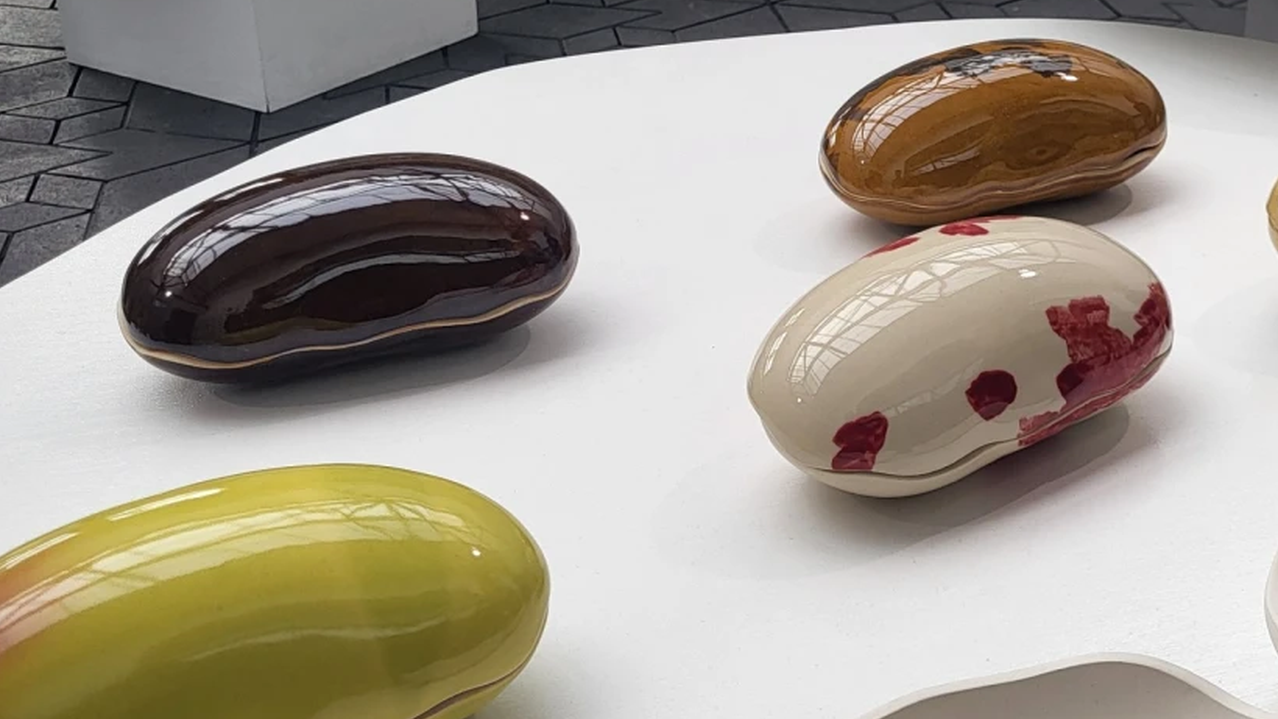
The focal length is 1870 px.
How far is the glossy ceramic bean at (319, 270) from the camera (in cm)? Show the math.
Opposite edges: (118, 311), (573, 223)
True span ~ 20.2 cm
Apparent span = sqrt((573 - 118)**2 + (311 - 223)**2) = 463 px
Depth = focal length * true span / apparent span = 1870 * 20.2 / 463 = 81.6 cm
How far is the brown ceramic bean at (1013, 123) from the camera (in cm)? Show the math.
Opposite edges: (819, 163), (1160, 94)
True span ~ 17.9 cm
Apparent span = sqrt((1160 - 819)**2 + (163 - 94)**2) = 348 px
Depth = focal length * true span / apparent span = 1870 * 17.9 / 348 = 96.2 cm
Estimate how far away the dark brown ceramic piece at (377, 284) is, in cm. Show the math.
Opposite edges: (119, 307), (573, 221)
True span ~ 20.1 cm
Apparent span = sqrt((573 - 119)**2 + (307 - 221)**2) = 462 px
Depth = focal length * true span / apparent span = 1870 * 20.1 / 462 = 81.4 cm
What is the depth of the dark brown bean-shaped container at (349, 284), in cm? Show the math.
Opposite edges: (117, 312), (572, 221)
True span ~ 20.2 cm
Apparent span = sqrt((572 - 117)**2 + (312 - 221)**2) = 464 px
Depth = focal length * true span / apparent span = 1870 * 20.2 / 464 = 81.4 cm
